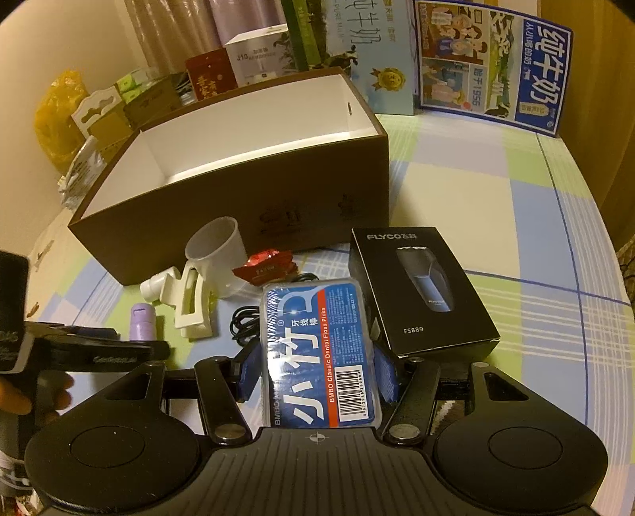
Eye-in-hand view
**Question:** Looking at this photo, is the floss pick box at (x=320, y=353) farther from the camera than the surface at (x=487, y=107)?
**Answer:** Nope

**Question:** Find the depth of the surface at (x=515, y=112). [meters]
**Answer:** 0.385 m

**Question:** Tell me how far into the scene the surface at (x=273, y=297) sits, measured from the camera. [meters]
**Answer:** 0.136 m

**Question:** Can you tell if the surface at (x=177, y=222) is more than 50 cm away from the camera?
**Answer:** Nope

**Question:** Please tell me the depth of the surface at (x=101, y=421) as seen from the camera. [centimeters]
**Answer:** 5.0 cm

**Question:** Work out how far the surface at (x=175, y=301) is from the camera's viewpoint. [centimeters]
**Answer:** 27.7 cm

